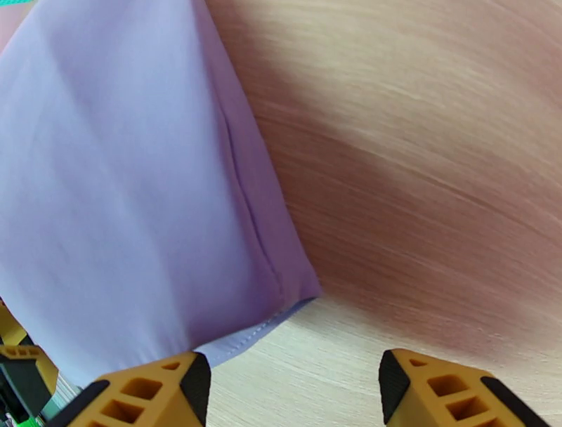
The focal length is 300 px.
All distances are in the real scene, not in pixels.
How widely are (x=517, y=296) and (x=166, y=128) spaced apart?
17.3 centimetres

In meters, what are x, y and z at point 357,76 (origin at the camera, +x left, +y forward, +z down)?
(-0.026, 0.101, -0.055)

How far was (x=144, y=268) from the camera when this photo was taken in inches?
5.56

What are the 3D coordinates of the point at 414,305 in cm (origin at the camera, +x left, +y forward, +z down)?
(-4.9, 10.5, 3.3)

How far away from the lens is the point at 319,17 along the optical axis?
0.10 m

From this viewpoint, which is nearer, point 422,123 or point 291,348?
point 422,123

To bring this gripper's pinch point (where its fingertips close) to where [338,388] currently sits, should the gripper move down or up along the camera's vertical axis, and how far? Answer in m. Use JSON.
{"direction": "down", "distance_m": 0.028}

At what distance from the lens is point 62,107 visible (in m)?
0.14

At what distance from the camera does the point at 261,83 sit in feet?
0.37

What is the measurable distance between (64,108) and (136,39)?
0.07m

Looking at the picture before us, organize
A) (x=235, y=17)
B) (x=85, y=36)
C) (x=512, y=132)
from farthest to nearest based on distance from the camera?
(x=85, y=36) > (x=235, y=17) > (x=512, y=132)

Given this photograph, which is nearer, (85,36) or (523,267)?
(523,267)

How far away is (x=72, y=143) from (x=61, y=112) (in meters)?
0.03

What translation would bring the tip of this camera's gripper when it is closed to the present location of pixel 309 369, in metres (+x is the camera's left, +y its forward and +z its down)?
(-0.007, 0.032, 0.018)

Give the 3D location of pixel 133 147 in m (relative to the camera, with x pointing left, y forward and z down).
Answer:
(0.081, 0.133, -0.038)

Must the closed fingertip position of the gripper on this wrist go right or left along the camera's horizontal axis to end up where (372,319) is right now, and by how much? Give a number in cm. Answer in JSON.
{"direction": "right", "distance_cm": 3.1}

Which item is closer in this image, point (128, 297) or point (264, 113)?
point (264, 113)

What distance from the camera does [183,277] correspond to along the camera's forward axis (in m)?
0.13

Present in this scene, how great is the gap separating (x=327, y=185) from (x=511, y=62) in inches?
3.87

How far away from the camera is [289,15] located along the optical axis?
104 millimetres

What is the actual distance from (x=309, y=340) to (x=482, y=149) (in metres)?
0.10

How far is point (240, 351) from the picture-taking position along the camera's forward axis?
0.426ft

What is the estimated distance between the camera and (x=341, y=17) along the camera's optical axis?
98 mm

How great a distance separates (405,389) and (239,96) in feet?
0.40

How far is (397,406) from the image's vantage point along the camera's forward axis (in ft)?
0.23

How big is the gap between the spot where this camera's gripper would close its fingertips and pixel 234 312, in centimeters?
4.2

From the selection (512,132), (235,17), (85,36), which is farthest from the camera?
(85,36)
